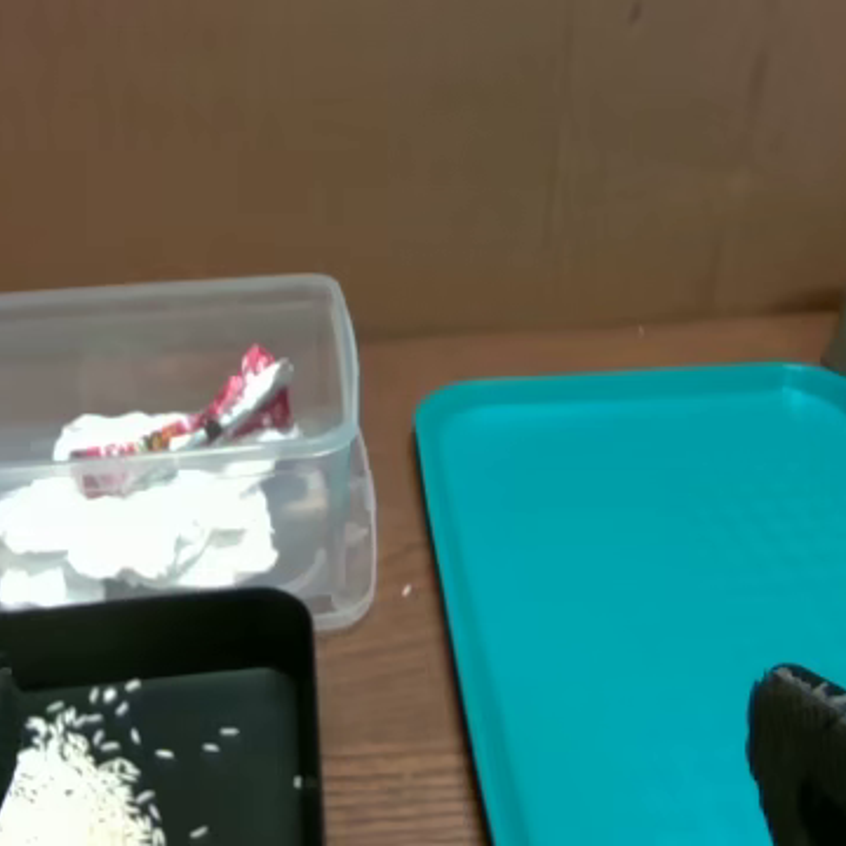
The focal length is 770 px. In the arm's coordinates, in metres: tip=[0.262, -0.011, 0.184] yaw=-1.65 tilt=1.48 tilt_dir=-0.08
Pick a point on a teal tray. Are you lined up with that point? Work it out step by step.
Teal tray: pixel (708, 525)
Where the gripper would land if lowered straight down: below the picture
Offset right in the picture ≈ 0.170 m
Offset up in the picture ≈ 0.262 m
Picture right, in the arm's axes = (cos(yaw), sin(yaw)) = (cos(-1.65), sin(-1.65)) = (-0.079, -0.997)
Picture up, in the arm's axes = (-sin(yaw), cos(yaw)) = (0.997, -0.079)
Move = offset right × picture right + offset up × picture up = 0.170 × (-0.079, -0.997) + 0.262 × (0.997, -0.079) = (0.248, -0.190) m
New position = tip + move = (0.262, -0.011) + (0.248, -0.190) = (0.510, -0.201) m
Length of the move = √(0.248² + (-0.190)²) = 0.312 m
Lined up (within 0.02 m)? 0.312 ≥ 0.02, so no
